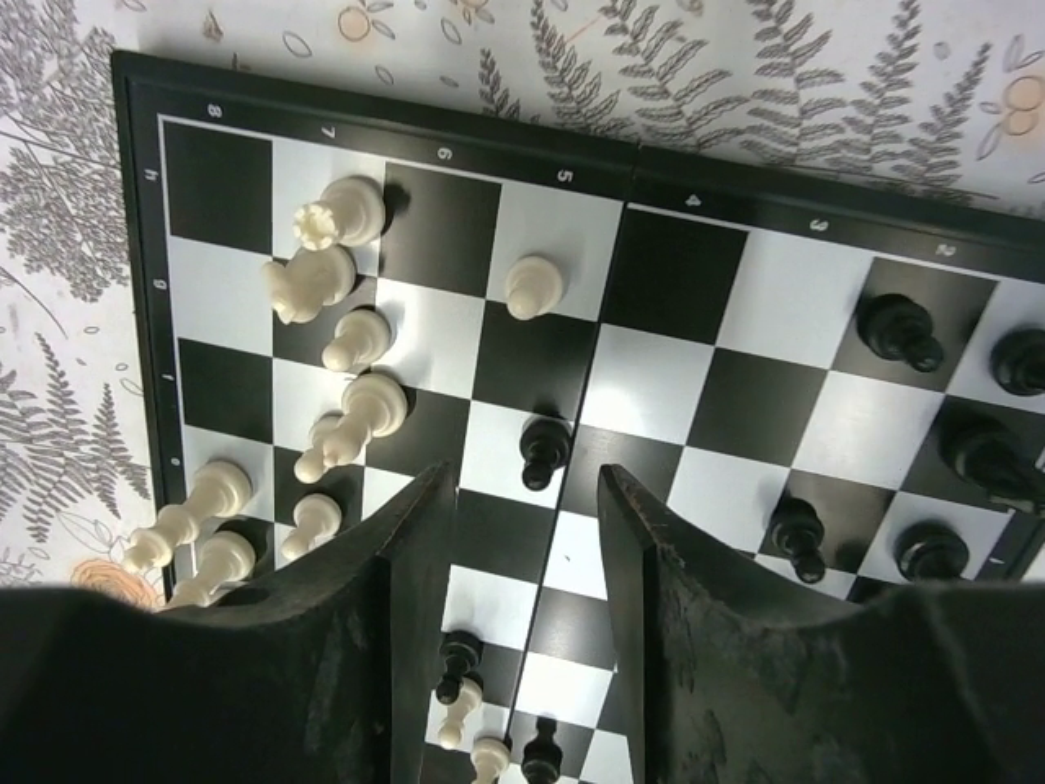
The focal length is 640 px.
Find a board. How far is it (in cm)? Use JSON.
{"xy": [702, 360], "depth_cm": 17.7}
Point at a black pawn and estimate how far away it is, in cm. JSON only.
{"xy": [893, 325], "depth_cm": 15.9}
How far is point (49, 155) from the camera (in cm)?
19.7
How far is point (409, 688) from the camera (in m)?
0.102
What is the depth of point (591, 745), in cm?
24.6
